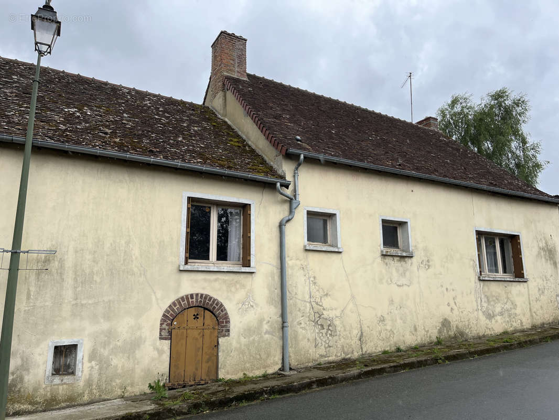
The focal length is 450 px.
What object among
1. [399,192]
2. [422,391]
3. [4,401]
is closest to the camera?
[4,401]

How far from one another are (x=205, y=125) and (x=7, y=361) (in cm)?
699

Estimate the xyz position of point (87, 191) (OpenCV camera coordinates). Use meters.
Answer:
(-3.14, -0.30, 7.32)

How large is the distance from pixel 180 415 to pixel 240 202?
12.8 ft

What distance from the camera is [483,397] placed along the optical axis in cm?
615

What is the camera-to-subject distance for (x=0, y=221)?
6625mm

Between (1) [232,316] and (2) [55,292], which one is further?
(1) [232,316]

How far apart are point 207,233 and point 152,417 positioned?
3360 millimetres

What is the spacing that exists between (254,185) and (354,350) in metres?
3.98

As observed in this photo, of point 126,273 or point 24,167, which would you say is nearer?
point 24,167

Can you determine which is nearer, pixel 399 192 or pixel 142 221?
pixel 142 221

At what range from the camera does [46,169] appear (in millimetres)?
7090

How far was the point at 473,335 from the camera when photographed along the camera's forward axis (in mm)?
11062

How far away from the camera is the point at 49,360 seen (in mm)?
6539

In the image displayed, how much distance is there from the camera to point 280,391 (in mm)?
7074

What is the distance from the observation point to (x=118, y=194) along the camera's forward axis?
24.8 feet

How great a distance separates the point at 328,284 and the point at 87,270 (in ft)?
15.1

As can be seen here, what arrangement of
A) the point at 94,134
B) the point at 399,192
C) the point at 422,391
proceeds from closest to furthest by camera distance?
the point at 422,391 < the point at 94,134 < the point at 399,192

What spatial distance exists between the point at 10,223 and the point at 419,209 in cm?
859

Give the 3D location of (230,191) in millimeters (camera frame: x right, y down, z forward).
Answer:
(-931, -357, 8570)

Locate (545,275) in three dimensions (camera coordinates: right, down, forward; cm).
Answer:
(768, 190, 1291)

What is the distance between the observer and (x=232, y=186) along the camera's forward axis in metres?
8.60

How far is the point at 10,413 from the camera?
6098 mm
